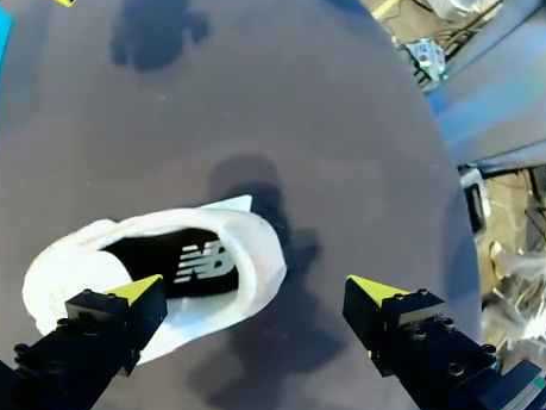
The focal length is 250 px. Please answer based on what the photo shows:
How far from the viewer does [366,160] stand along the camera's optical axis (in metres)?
0.254

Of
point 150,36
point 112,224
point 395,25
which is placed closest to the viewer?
point 112,224

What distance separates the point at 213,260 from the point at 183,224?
0.168ft

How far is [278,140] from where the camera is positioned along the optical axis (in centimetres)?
24.5

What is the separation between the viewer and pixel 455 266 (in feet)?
0.856

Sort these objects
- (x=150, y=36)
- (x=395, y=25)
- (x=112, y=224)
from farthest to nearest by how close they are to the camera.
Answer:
(x=395, y=25)
(x=150, y=36)
(x=112, y=224)

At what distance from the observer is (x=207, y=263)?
7.57 inches

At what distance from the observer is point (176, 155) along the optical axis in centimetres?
23.4

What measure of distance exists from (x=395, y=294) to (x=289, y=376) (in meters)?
0.223

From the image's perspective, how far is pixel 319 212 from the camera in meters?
0.246

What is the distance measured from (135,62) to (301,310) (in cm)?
33.8

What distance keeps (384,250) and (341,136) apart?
0.131 meters

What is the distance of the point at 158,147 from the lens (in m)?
0.233

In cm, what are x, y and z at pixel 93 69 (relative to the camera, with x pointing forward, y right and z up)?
(22.7, -23.0, 17.0)

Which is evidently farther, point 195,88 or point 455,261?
point 455,261

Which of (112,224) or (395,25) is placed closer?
(112,224)

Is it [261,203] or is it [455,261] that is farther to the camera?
[455,261]

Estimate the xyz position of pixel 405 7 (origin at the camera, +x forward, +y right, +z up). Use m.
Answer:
(1.175, 0.970, 1.342)

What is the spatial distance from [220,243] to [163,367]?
0.177 meters

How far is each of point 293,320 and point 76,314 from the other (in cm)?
21.5

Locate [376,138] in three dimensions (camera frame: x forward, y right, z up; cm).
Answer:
(25.7, 11.6, 7.1)

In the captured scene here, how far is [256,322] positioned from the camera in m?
0.234

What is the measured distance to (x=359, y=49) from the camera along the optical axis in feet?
0.860
